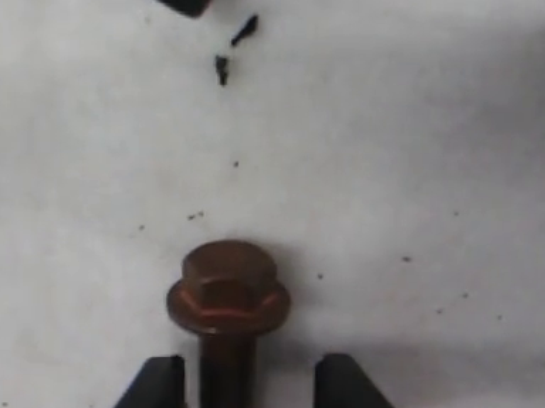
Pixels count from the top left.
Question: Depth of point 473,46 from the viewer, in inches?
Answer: 4.4in.

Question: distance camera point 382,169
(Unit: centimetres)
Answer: 11.8cm.

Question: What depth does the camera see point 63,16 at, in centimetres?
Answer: 11.5cm.

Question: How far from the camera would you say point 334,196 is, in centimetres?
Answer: 12.0cm.

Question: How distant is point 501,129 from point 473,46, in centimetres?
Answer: 1.4cm.

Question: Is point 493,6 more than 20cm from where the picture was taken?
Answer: No.

